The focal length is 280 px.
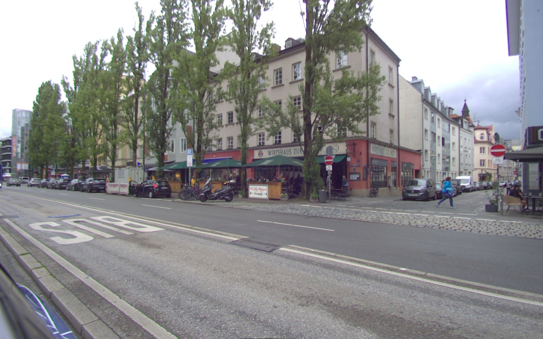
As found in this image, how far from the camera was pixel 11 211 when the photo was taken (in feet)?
39.1

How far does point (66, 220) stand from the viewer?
8.87 meters

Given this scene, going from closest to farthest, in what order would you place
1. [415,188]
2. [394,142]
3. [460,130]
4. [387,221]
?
1. [387,221]
2. [415,188]
3. [394,142]
4. [460,130]

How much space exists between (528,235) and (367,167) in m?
15.8

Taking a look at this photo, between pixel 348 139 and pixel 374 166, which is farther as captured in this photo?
pixel 374 166

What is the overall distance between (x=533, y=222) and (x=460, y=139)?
184ft

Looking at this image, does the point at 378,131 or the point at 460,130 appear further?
the point at 460,130

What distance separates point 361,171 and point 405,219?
12.5 metres

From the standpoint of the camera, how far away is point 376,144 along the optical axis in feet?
80.8

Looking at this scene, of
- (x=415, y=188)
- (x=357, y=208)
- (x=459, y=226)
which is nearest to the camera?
(x=459, y=226)

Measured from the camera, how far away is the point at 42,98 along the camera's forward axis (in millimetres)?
66863

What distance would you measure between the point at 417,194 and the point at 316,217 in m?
14.6

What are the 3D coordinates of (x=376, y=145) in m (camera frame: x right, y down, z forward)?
(9.53, -1.96, 24.66)

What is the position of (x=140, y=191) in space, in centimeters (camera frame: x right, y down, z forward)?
(-1048, 184, 2343)

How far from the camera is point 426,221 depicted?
970 cm

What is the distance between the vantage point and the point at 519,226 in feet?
27.8

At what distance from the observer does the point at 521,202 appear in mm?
11522

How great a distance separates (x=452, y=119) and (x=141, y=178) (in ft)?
192

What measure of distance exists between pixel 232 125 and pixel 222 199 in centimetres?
1687

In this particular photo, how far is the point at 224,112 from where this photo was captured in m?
34.0

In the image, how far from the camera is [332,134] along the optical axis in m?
24.3

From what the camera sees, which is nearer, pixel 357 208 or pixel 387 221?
pixel 387 221

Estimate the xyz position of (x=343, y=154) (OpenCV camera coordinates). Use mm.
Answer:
(6336, -1147, 23588)
